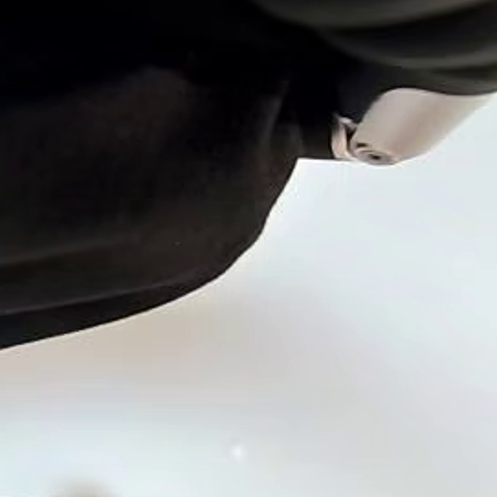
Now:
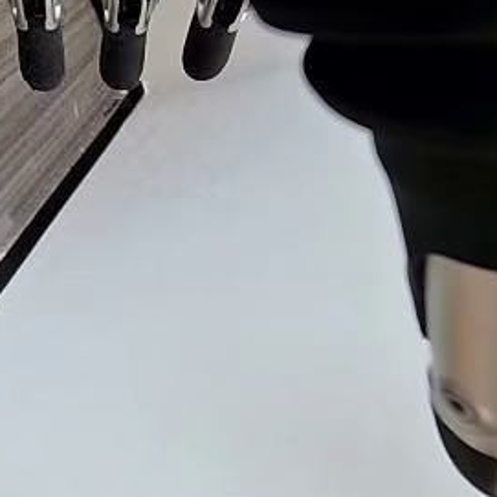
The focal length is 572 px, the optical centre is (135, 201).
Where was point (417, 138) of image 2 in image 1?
on the gripper
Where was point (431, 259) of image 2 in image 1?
on the gripper
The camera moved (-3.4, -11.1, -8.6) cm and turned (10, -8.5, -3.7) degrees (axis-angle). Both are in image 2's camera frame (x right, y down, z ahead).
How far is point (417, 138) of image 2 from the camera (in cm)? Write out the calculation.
Match in image 1: it moves with the camera, so can't triangulate
Depth ≈ 7.2 cm
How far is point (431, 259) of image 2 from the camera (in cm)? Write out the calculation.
Match in image 1: it moves with the camera, so can't triangulate
Depth ≈ 8.8 cm
